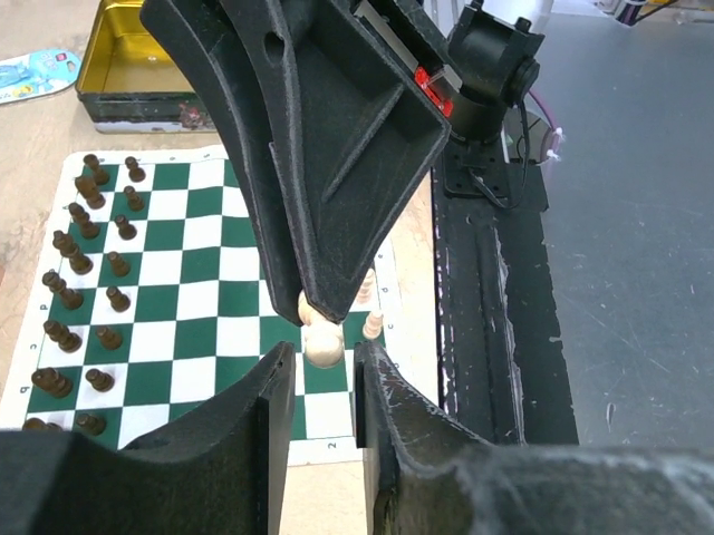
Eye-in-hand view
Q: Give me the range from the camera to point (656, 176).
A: Somewhere near 54.7 cm.
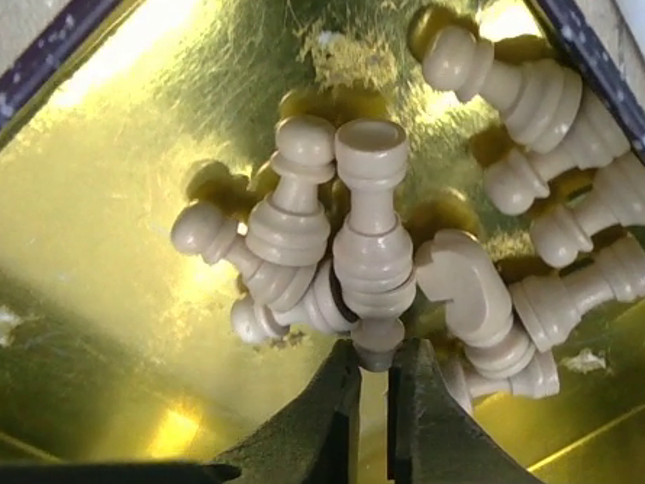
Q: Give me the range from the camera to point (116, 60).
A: Somewhere near 11.8 cm.
